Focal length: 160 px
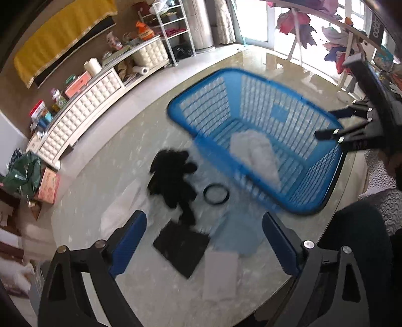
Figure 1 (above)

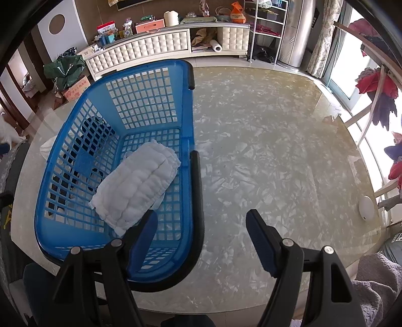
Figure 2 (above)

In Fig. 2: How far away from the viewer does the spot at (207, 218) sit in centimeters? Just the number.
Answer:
20.8
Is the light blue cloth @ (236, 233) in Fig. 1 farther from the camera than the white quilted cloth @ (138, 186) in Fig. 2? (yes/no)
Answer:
yes
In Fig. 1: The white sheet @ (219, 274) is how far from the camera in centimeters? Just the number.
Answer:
22.8
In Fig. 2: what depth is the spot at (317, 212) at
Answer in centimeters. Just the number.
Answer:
19.9
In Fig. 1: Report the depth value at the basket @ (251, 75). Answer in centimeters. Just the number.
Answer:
22.5
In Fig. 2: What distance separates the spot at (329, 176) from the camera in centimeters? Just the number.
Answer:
22.7
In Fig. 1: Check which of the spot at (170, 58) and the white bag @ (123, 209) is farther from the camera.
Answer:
spot at (170, 58)
